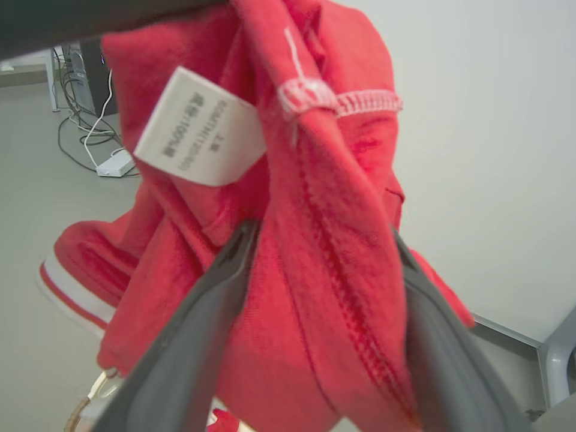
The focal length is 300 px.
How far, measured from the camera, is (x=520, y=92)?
41.2 centimetres

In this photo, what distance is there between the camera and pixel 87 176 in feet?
3.805

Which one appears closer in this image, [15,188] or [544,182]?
[544,182]

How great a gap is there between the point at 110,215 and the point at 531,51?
3.638 ft

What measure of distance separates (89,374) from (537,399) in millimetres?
883

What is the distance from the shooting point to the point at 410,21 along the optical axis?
0.458 metres

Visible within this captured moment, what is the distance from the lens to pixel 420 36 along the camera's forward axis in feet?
1.506

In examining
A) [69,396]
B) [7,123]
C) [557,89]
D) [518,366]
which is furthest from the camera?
[7,123]

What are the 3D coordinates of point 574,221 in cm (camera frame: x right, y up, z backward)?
(48.6, -1.0, -43.9)

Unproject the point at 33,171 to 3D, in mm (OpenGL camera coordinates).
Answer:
(-951, 166, -1161)

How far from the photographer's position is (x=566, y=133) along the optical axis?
1.308ft

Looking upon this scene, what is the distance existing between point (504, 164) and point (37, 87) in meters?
2.662

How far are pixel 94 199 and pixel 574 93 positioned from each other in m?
1.262

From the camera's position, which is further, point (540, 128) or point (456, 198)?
point (456, 198)

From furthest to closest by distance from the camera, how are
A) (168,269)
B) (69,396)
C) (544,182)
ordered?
(69,396), (544,182), (168,269)

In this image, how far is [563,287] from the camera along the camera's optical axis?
491 millimetres

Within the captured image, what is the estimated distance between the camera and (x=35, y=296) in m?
0.697

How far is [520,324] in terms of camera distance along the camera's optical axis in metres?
0.569

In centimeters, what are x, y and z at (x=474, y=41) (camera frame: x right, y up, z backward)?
(28.9, 27.3, -42.0)

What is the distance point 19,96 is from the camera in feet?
6.111

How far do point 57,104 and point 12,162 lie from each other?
0.687 meters

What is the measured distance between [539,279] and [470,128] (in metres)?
0.328

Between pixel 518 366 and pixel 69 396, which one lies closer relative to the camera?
pixel 69 396
